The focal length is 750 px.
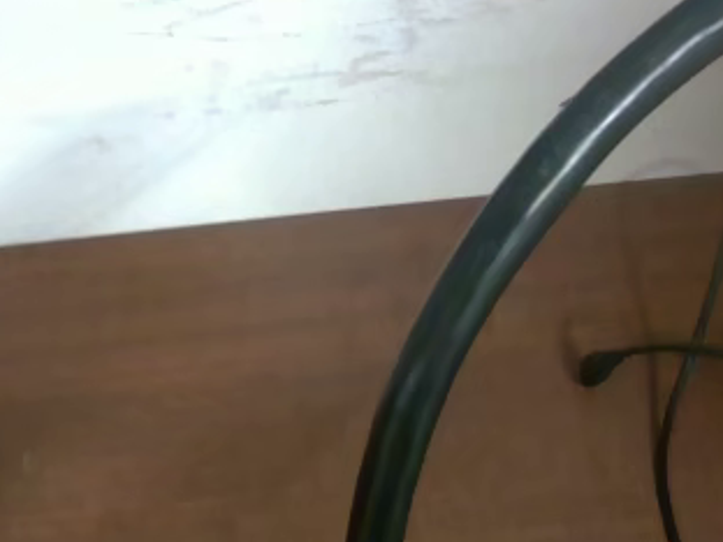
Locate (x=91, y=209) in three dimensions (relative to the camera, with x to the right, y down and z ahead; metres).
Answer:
(-0.216, -0.048, 0.610)

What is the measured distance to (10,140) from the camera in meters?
0.548

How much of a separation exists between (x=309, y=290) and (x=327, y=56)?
17.5 cm

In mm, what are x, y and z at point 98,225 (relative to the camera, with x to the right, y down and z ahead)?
(-216, -36, 625)

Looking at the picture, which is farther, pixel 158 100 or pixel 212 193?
pixel 212 193

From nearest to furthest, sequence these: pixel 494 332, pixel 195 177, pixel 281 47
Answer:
pixel 281 47 < pixel 494 332 < pixel 195 177

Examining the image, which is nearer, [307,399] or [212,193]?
[307,399]

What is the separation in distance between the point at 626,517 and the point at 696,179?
310mm

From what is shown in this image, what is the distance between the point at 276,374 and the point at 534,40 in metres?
0.292

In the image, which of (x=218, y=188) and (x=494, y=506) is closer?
(x=494, y=506)

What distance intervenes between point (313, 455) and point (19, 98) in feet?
1.033

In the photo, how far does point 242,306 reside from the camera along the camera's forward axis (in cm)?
58.1

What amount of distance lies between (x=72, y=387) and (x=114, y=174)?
6.47 inches

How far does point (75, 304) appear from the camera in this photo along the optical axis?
0.591m

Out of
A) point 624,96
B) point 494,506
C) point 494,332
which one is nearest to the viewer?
point 624,96

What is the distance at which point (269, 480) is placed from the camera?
1.613 feet

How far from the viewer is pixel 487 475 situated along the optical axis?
1.591 ft

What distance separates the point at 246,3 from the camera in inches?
18.89

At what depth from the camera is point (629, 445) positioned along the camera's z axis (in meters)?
0.492

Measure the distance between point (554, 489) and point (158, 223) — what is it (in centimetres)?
37.6

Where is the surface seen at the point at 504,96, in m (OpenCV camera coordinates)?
(0.104, -0.126, 0.553)

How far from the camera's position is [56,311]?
589 mm

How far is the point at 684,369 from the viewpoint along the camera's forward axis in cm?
52.1
